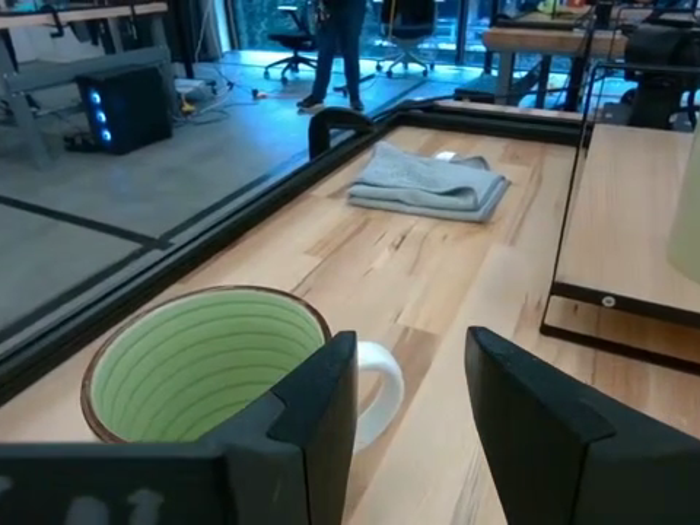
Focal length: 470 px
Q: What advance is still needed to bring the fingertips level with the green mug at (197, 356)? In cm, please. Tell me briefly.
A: 8.5cm forward.
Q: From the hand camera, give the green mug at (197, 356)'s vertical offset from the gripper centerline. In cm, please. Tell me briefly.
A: 5.3cm down.
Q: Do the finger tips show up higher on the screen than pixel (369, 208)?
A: No.
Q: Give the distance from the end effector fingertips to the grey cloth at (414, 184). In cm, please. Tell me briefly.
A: About 42.8cm from the grey cloth at (414, 184).
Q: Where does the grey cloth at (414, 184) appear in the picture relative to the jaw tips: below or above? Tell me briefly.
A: The grey cloth at (414, 184) appears above the jaw tips in the picture.
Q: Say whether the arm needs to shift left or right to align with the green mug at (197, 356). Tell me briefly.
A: Left, judging by the image.
